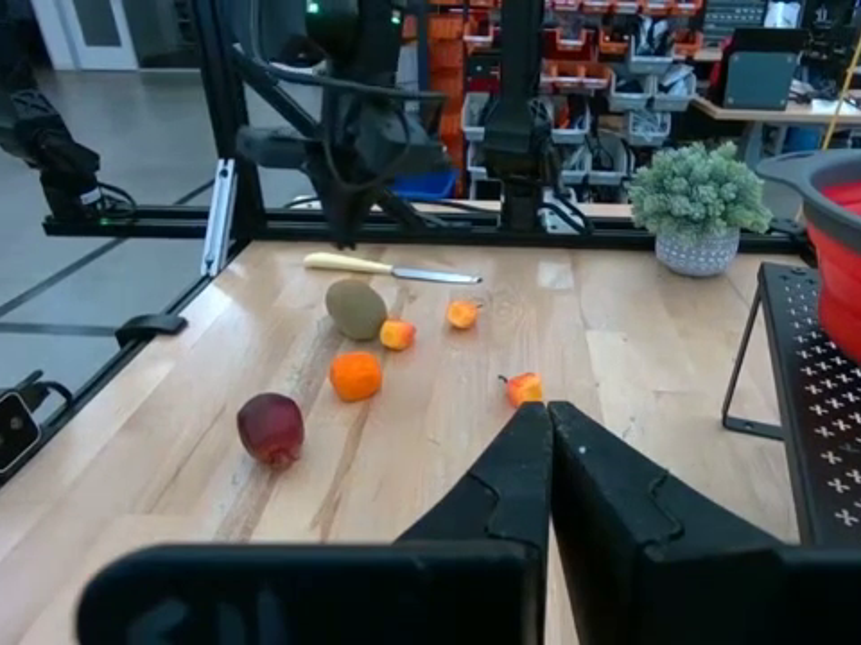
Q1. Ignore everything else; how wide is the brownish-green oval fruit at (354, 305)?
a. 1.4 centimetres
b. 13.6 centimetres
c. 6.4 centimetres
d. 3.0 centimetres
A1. c

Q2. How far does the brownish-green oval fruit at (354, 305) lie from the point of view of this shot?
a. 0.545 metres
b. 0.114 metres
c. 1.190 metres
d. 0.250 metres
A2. a

